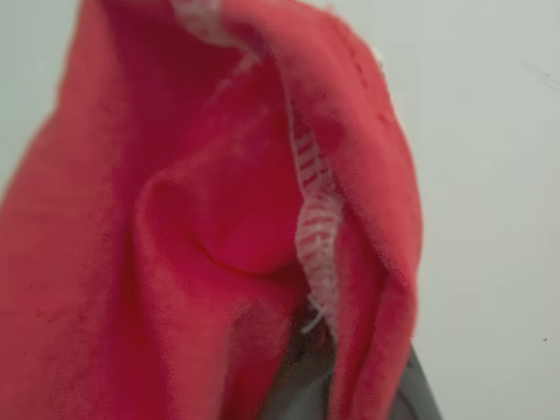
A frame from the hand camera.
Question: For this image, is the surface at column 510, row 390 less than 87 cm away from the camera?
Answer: yes

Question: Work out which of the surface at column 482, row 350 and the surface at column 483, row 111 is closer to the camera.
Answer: the surface at column 483, row 111

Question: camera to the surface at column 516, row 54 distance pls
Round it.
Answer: 41 cm

